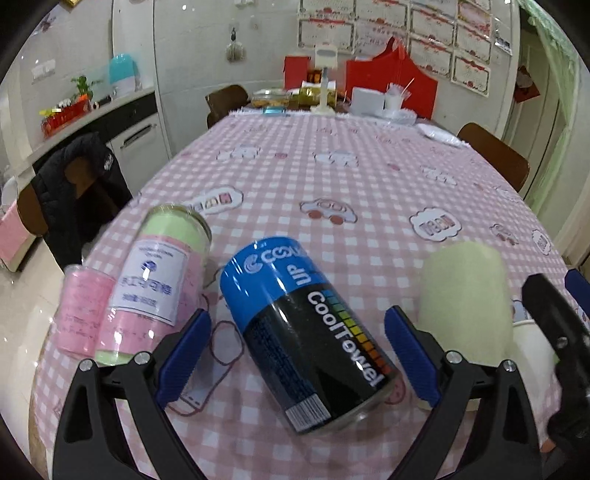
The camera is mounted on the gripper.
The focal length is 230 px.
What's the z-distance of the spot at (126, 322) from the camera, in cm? about 9.3 centimetres
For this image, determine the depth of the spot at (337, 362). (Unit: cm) about 8.9 centimetres
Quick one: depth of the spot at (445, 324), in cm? about 10.9 centimetres
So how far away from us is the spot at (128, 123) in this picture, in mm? about 825 millimetres
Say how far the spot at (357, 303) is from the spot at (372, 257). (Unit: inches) about 2.3 inches
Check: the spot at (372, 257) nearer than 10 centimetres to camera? no
